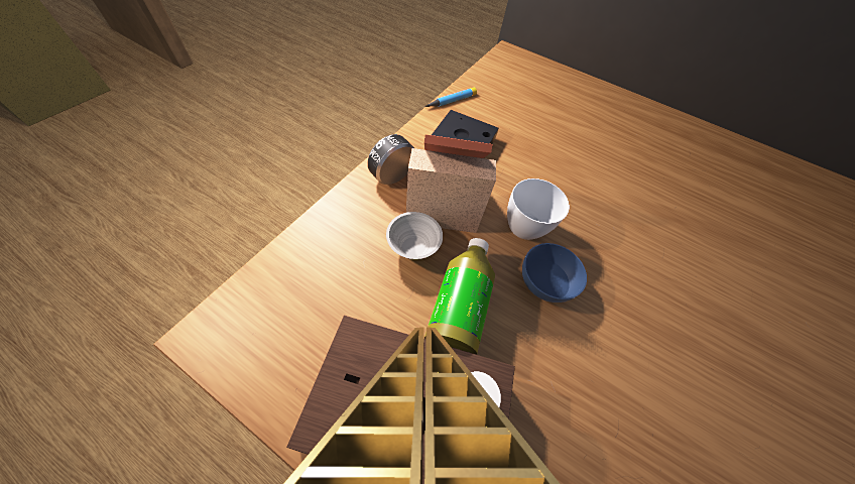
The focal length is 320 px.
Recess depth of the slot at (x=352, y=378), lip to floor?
1cm.

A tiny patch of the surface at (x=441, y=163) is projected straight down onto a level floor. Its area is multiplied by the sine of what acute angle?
90 deg.

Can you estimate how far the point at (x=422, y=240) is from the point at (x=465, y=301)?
15cm.

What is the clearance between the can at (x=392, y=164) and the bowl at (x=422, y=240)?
9cm.

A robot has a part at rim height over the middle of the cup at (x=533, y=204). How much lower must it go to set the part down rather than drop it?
7cm.

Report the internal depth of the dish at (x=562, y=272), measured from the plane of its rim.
3cm.

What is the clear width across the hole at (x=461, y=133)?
3cm.

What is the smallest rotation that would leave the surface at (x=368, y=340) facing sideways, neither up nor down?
90 deg.

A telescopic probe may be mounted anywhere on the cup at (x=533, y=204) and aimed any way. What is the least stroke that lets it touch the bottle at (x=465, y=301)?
6cm.

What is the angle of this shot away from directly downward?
33 deg.

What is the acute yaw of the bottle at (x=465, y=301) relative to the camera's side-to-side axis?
72 deg.

